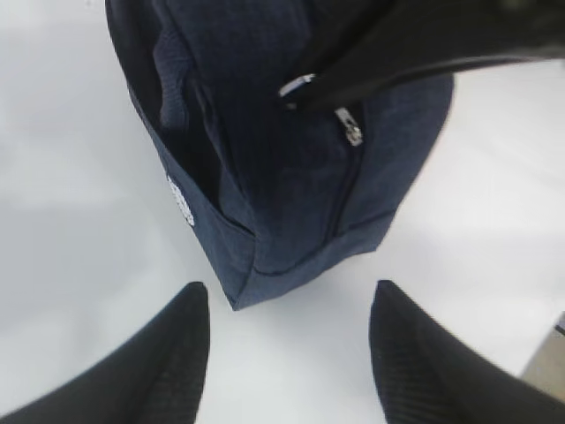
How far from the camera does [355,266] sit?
332 millimetres

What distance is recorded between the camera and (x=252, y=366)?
301mm

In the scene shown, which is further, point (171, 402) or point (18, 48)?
point (18, 48)

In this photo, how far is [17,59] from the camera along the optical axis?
1.274ft

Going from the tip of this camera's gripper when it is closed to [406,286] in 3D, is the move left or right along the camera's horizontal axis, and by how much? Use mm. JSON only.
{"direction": "right", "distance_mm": 91}

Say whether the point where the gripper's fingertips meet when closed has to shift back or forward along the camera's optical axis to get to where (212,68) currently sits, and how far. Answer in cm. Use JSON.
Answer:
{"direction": "forward", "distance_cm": 3.8}

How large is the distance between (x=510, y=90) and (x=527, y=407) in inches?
15.96

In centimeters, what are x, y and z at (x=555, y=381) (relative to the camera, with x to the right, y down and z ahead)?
(19.4, 13.0, 31.0)

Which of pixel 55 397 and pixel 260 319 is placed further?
pixel 260 319

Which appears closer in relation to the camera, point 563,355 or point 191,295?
point 191,295

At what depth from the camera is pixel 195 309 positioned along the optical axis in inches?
3.94

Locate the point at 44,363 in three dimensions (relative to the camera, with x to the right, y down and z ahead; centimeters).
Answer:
(-16.0, 11.1, 29.5)

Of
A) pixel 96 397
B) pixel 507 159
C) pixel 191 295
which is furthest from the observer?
pixel 507 159

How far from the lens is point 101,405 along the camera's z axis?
2.55 inches

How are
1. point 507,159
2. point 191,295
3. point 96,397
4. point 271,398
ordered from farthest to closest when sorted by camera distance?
point 507,159 > point 271,398 > point 191,295 > point 96,397

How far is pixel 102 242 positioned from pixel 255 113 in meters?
0.22

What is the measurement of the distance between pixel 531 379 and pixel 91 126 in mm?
389

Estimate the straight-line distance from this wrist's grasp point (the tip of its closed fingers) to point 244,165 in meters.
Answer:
0.06

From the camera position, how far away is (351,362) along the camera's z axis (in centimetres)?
30.6

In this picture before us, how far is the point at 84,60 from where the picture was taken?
39.2cm

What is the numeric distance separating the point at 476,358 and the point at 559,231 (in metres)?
0.33

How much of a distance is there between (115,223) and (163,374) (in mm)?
278

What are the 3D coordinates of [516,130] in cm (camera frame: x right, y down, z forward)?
(20.8, -6.0, 38.9)

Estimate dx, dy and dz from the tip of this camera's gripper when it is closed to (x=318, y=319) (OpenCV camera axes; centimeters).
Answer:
(2.3, 5.7, 19.5)

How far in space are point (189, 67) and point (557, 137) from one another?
1.180 feet

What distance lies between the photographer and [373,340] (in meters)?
0.12

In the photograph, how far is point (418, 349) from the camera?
85 millimetres
